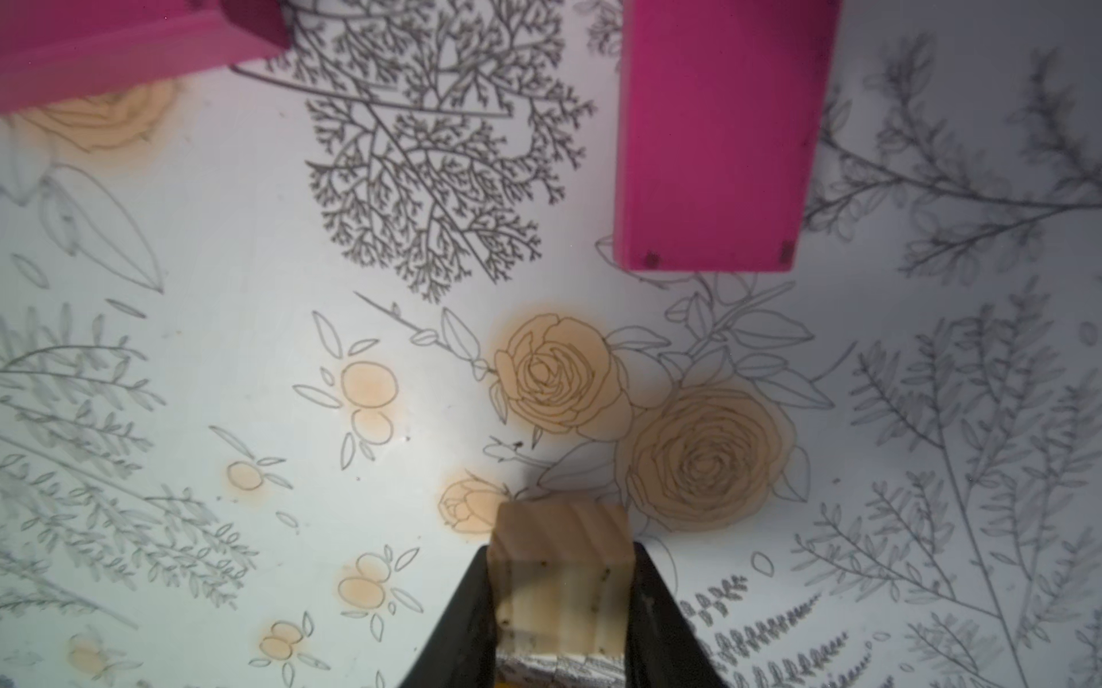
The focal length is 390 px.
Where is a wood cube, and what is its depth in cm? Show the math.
Position in the image: (560, 555)
Opposite edges: (490, 577), (631, 579)
Span in pixels = sqrt((631 - 490)^2 + (579 - 577)^2) = 141 px
Physical span ≈ 2.8 cm
Depth = focal length * physical span / span in pixels = 390 * 2.8 / 141 = 7.7 cm
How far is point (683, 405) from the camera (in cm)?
8.9
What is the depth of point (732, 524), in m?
0.099
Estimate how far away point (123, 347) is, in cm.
8.5
